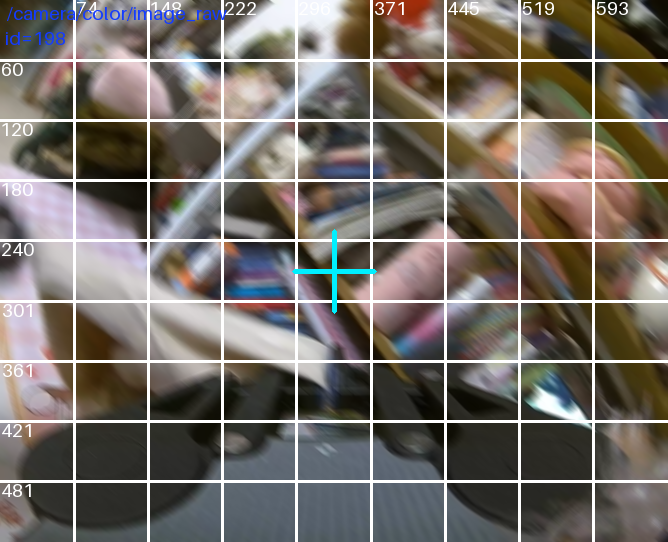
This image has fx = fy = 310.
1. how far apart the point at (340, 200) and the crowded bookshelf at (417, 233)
Around 15.8 centimetres, point to point.
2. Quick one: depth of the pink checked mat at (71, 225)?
Roughly 49.4 centimetres.
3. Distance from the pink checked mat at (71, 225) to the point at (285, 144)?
Approximately 48.7 centimetres.
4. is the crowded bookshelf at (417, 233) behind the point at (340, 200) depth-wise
Nope
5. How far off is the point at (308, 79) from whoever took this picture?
Looks like 53.7 centimetres.
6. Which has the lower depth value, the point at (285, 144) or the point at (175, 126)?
Looks like the point at (285, 144).
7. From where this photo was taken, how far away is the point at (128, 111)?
That's 64.8 centimetres.
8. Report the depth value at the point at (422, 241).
Approximately 40.0 centimetres.
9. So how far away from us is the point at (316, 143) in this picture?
54.1 centimetres or so.
